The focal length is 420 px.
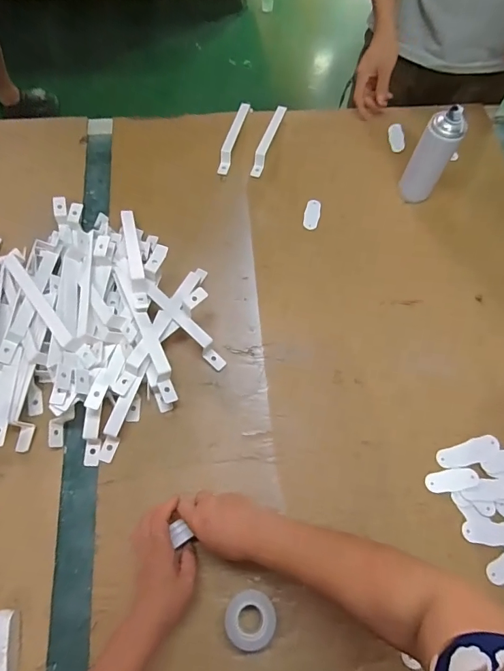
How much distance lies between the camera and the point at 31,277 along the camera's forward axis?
2.149ft

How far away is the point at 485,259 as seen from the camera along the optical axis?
2.558ft

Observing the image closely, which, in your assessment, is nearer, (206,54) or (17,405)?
(17,405)

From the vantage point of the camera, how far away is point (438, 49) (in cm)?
90.4

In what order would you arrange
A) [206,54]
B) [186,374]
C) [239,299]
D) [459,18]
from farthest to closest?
[206,54] > [459,18] > [239,299] > [186,374]

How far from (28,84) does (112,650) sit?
2.426 metres

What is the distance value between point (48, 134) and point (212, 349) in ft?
2.003

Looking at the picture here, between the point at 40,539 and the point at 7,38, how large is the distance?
2.099 m

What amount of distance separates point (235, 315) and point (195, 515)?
0.332 metres

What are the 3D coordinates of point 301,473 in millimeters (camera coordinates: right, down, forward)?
(72, 202, 610)

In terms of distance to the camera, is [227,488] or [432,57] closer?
[227,488]

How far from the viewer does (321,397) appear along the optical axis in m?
0.655

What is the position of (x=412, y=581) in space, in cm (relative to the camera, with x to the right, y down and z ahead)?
(13.1, 20.1, 33.9)

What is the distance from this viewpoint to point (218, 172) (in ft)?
2.811

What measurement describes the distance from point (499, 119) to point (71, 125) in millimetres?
999

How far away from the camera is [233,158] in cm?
86.9

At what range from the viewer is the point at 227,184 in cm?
84.9

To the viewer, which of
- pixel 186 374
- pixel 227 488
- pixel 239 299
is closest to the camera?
pixel 227 488

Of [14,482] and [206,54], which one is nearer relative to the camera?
[14,482]

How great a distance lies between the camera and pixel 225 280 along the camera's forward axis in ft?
2.451

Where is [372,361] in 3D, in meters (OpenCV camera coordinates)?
(0.198, 0.043, 0.681)

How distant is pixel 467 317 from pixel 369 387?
233 millimetres

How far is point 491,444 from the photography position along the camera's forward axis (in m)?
0.633
